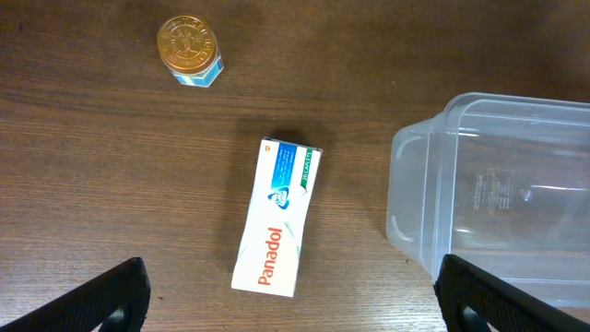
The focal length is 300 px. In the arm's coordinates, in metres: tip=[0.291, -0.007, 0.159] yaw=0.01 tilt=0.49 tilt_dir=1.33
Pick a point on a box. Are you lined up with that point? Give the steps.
Box: pixel (267, 264)
Going straight down, the gripper lands at: (271, 213)
Offset right in the picture ≈ -0.002 m
Offset up in the picture ≈ -0.040 m
Picture right, in the arm's axes = (cos(yaw), sin(yaw)) = (cos(0.01), sin(0.01)) = (1.000, 0.010)
Picture up, in the arm's axes = (-sin(yaw), cos(yaw)) = (-0.010, 1.000)
Move = offset right × picture right + offset up × picture up = -0.002 × (1.000, 0.010) + (-0.040) × (-0.010, 1.000) = (-0.002, -0.040) m
New position = tip + move = (0.291, -0.007) + (-0.002, -0.040) = (0.289, -0.047) m
Distance to move = √((-0.002)² + (-0.040)²) = 0.040 m
Lined up (within 0.02 m)? 0.040 ≥ 0.02, so no
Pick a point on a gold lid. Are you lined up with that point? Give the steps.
Gold lid: pixel (187, 44)
Going straight down, the gripper lands at: (271, 213)
Offset right in the picture ≈ -0.061 m
Offset up in the picture ≈ 0.121 m
Picture right, in the arm's axes = (cos(yaw), sin(yaw)) = (cos(0.01), sin(0.01)) = (1.000, 0.010)
Picture up, in the arm's axes = (-sin(yaw), cos(yaw)) = (-0.010, 1.000)
Move = offset right × picture right + offset up × picture up = -0.061 × (1.000, 0.010) + 0.121 × (-0.010, 1.000) = (-0.062, 0.120) m
New position = tip + move = (0.291, -0.007) + (-0.062, 0.120) = (0.229, 0.113) m
Distance to move = √((-0.062)² + 0.120²) = 0.135 m
Lined up (within 0.02 m)? 0.135 ≥ 0.02, so no
